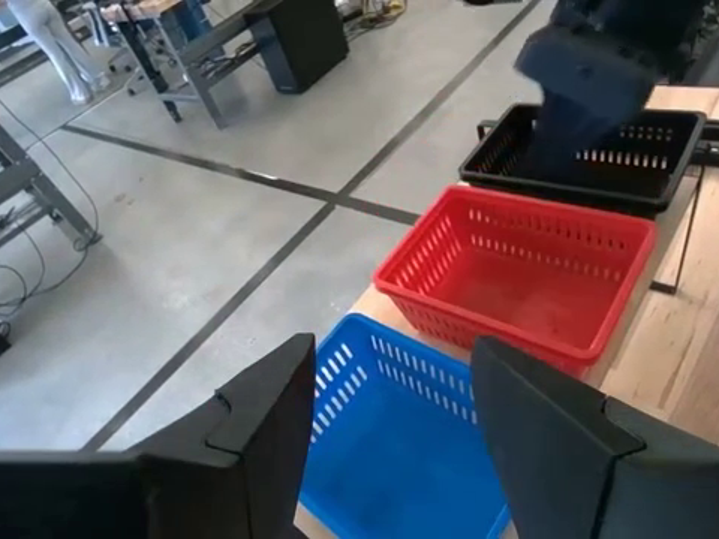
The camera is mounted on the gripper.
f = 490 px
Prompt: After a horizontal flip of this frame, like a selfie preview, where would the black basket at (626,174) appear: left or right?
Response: left

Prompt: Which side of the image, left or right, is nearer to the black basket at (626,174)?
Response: right

